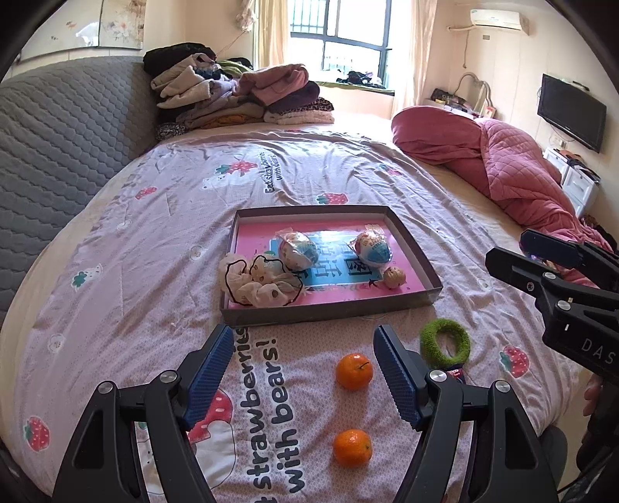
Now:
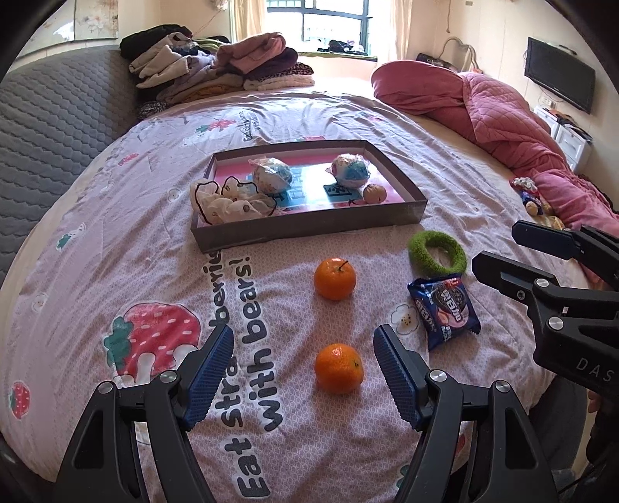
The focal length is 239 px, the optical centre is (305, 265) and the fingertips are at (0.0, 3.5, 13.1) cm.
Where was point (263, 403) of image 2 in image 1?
[288, 472]
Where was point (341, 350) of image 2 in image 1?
[356, 438]
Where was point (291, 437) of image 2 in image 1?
[311, 497]
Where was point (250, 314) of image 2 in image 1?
[278, 398]
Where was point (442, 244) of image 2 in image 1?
[450, 331]
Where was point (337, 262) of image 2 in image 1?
[358, 360]
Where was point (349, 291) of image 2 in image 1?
[366, 383]
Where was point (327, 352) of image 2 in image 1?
[345, 438]
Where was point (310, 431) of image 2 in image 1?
[326, 493]
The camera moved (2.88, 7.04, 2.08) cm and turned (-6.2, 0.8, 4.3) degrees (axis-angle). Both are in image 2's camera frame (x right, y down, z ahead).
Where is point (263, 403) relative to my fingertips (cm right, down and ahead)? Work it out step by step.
Same point in image 1: (288, 472)
Lens distortion: too large to triangulate
Depth ~ 16.1 cm
Right of the camera ~ -3.3 cm
Down from the camera ~ 10.7 cm
Offset = (right, down, depth) - fingertips = (-3.3, 10.7, 16.1) - (0.0, 3.5, 13.1) = (-3.3, 7.2, 3.0) cm
Between the fingers? no
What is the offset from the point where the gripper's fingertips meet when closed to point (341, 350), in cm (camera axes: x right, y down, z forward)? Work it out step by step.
Same point in image 1: (356, 438)
Lens distortion: too large to triangulate
Depth ~ 16.8 cm
Right of the camera ~ 2.6 cm
Down from the camera ~ 6.3 cm
Offset = (right, down, depth) - fingertips = (2.6, 6.3, 16.8) - (0.0, 3.5, 13.1) = (2.6, 2.8, 3.7) cm
Between the fingers? no
